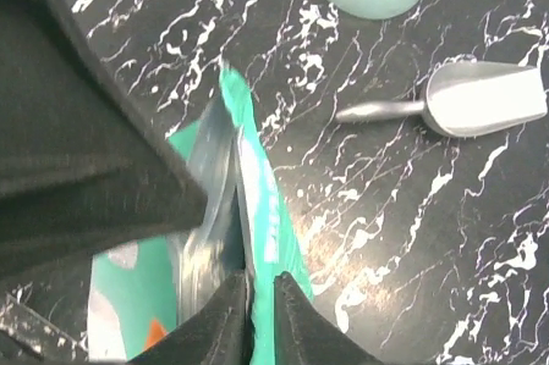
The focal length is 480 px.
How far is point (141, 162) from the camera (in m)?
0.12
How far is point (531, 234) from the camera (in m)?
0.53
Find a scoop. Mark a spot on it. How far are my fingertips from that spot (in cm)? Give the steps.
Where the fingertips would meet: at (259, 283), depth ≈ 14.9 cm
Scoop: at (472, 99), depth ≈ 51.0 cm
Forward = object depth - fingertip depth = 51.0 - 14.9 = 36.1 cm
Right of the fingertips ≈ 22.4 cm
Down from the fingertips ≈ -14.9 cm
Distance = √(forward² + right² + down²) = √(36.1² + 22.4² + (-14.9)²) = 45.0 cm
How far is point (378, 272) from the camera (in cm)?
51.0
